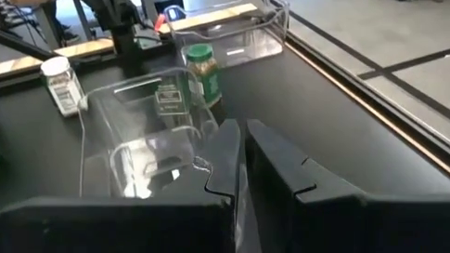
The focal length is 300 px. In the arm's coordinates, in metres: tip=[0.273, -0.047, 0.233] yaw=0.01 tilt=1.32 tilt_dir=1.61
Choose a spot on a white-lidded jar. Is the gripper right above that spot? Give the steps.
White-lidded jar: pixel (64, 86)
Spot straight below the gripper: below the picture
Offset right in the picture ≈ -0.251 m
Offset up in the picture ≈ 0.273 m
Picture right, in the arm's axes = (cos(yaw), sin(yaw)) = (cos(0.01), sin(0.01)) = (1.000, 0.010)
Picture up, in the arm's axes = (-sin(yaw), cos(yaw)) = (-0.010, 1.000)
Move = offset right × picture right + offset up × picture up = -0.251 × (1.000, 0.010) + 0.273 × (-0.010, 1.000) = (-0.254, 0.270) m
Target = tip + move = (0.273, -0.047) + (-0.254, 0.270) = (0.019, 0.223) m
Length of the move = √((-0.254)² + 0.270²) = 0.371 m
Lined up (within 0.02 m)? 0.371 ≥ 0.02, so no
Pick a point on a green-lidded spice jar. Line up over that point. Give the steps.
Green-lidded spice jar: pixel (202, 65)
Spot straight below the gripper: below the picture
Offset right in the picture ≈ -0.049 m
Offset up in the picture ≈ 0.280 m
Picture right, in the arm's axes = (cos(yaw), sin(yaw)) = (cos(0.01), sin(0.01)) = (1.000, 0.010)
Picture up, in the arm's axes = (-sin(yaw), cos(yaw)) = (-0.010, 1.000)
Move = offset right × picture right + offset up × picture up = -0.049 × (1.000, 0.010) + 0.280 × (-0.010, 1.000) = (-0.052, 0.280) m
Target = tip + move = (0.273, -0.047) + (-0.052, 0.280) = (0.221, 0.233) m
Length of the move = √((-0.052)² + 0.280²) = 0.285 m
Lined up to begin with (within 0.02 m)? 0.285 ≥ 0.02, so no
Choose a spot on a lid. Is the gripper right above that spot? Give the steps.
Lid: pixel (56, 66)
Spot straight below the gripper: below the picture
Offset right in the picture ≈ -0.257 m
Offset up in the picture ≈ 0.284 m
Picture right, in the arm's axes = (cos(yaw), sin(yaw)) = (cos(0.01), sin(0.01)) = (1.000, 0.010)
Picture up, in the arm's axes = (-sin(yaw), cos(yaw)) = (-0.010, 1.000)
Move = offset right × picture right + offset up × picture up = -0.257 × (1.000, 0.010) + 0.284 × (-0.010, 1.000) = (-0.260, 0.281) m
Target = tip + move = (0.273, -0.047) + (-0.260, 0.281) = (0.013, 0.234) m
Length of the move = √((-0.260)² + 0.281²) = 0.383 m
Lined up (within 0.02 m)? 0.383 ≥ 0.02, so no
